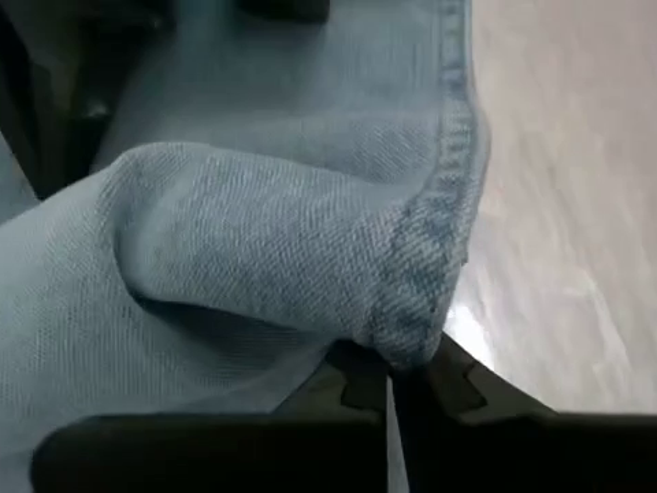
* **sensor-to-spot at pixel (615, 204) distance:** 161mm
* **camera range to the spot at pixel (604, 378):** 136mm
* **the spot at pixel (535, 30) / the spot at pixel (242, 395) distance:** 203mm
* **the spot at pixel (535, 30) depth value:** 204mm
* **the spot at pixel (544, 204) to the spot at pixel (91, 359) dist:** 156mm
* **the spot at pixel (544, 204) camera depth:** 164mm
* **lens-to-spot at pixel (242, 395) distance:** 129mm
